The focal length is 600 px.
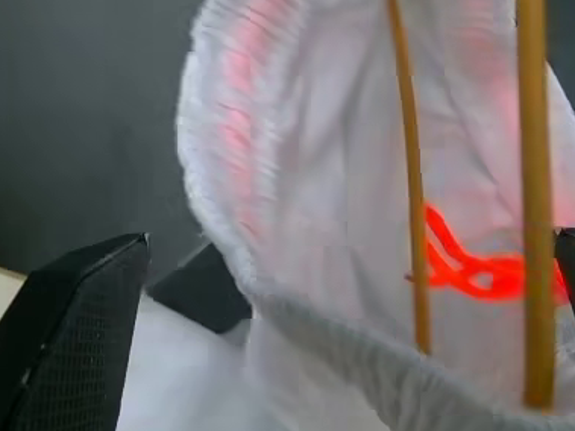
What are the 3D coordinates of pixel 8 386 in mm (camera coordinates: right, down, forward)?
(-29, 18, 63)

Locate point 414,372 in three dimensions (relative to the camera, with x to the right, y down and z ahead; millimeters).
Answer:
(17, 21, 79)

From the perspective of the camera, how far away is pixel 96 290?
0.08m

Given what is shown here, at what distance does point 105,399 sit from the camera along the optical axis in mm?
83

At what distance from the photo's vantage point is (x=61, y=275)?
8.0 cm

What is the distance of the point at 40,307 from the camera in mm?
74

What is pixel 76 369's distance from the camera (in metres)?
0.07

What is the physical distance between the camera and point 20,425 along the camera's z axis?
61mm

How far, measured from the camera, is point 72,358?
7.2 centimetres

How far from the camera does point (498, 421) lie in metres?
0.07

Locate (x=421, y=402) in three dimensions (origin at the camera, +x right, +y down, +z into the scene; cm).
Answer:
(1.8, 2.5, 7.9)

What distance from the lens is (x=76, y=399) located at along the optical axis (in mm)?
73
